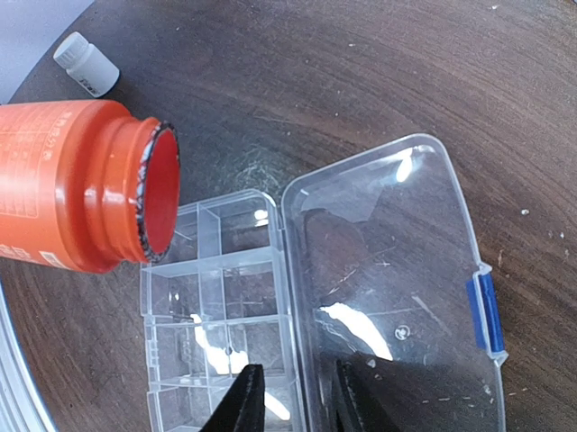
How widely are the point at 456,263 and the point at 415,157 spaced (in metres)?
0.049

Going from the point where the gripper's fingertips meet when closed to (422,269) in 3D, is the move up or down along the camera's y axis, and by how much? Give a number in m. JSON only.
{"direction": "up", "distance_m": 0.033}

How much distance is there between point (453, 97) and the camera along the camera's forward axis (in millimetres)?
132

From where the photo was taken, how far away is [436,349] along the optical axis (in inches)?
3.92

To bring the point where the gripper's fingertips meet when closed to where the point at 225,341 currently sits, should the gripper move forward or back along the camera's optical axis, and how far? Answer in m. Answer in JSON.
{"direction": "forward", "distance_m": 0.028}

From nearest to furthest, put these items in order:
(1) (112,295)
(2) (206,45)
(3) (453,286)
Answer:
(3) (453,286) → (1) (112,295) → (2) (206,45)

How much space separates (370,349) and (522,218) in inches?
3.34

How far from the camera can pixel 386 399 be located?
0.098 m

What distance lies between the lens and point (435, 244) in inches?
4.43

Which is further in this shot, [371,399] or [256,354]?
[256,354]

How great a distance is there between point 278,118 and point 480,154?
10.2cm

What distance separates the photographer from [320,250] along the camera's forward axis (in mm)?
125

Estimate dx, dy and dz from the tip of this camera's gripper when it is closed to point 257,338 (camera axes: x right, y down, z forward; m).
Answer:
(-0.016, -0.004, 0.025)

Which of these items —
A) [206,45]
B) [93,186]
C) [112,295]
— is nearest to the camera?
[93,186]

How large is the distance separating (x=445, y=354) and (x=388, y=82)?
13.1 cm

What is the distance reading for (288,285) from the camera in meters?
0.121

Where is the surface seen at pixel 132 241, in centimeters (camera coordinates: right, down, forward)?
(-3.9, 0.7, 6.8)

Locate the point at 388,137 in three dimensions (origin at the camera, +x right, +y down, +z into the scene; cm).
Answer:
(4.4, -3.6, 13.4)

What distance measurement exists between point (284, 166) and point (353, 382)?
0.099m

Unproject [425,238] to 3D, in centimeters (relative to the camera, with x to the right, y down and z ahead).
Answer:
(5.3, 1.0, 11.5)

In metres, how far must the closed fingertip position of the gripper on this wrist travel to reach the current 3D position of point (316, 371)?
0.019

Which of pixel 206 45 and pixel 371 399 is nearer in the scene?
pixel 371 399

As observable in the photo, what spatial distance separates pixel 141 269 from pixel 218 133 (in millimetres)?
83

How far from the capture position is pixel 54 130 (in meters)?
0.057

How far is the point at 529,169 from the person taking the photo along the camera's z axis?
110 millimetres

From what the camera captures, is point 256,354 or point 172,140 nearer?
point 172,140

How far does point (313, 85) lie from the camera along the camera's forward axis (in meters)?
0.156
